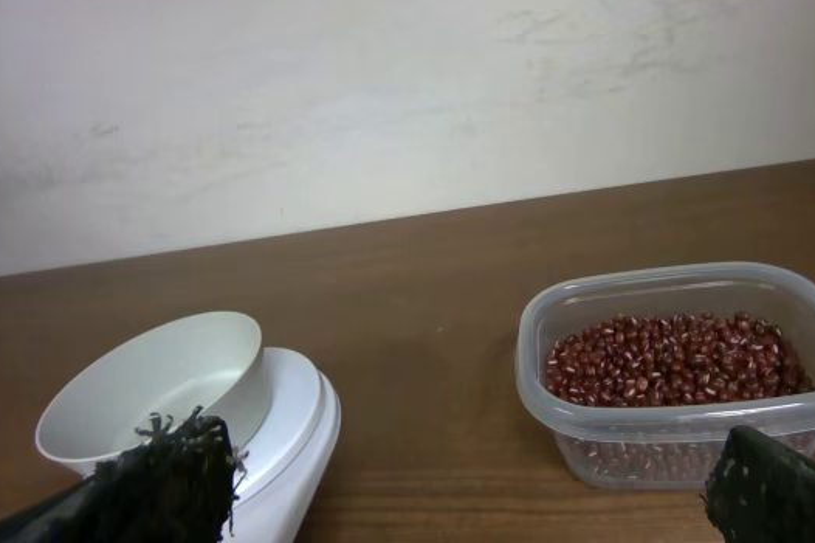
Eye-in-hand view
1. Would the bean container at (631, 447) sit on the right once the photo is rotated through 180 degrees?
no
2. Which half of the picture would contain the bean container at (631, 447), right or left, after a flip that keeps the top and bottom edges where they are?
left
